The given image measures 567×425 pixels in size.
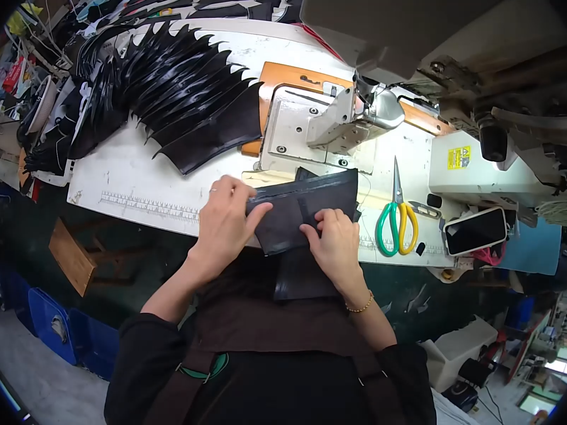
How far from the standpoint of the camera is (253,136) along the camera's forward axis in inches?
13.95

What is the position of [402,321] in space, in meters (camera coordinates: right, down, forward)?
(0.816, 0.755, 1.205)

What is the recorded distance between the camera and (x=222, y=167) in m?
0.365

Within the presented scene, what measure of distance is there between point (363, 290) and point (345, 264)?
57 millimetres

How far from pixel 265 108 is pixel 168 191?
0.230m

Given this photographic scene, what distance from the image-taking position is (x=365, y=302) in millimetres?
293

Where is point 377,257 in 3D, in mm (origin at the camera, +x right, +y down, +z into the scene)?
(181, 88, 387)

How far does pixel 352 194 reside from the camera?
0.365 meters

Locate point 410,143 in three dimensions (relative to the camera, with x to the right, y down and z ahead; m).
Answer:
(0.268, -0.145, 0.388)

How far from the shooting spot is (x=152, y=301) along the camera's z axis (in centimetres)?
27.0

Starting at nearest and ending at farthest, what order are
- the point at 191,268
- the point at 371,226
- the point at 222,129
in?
the point at 191,268
the point at 222,129
the point at 371,226

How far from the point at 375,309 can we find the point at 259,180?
0.964 feet

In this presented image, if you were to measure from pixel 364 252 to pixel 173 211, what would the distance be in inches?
13.97

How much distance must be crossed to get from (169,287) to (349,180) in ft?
1.117

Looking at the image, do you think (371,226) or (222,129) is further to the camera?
(371,226)

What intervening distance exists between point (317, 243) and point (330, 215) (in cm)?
4.6

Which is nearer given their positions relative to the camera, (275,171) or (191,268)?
(191,268)

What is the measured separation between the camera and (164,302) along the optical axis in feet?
0.860

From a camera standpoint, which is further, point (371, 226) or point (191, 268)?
point (371, 226)

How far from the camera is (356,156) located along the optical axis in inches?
14.71

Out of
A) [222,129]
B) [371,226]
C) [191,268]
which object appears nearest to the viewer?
[191,268]

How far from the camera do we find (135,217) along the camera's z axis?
0.336 metres

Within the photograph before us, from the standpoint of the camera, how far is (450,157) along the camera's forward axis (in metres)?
0.328
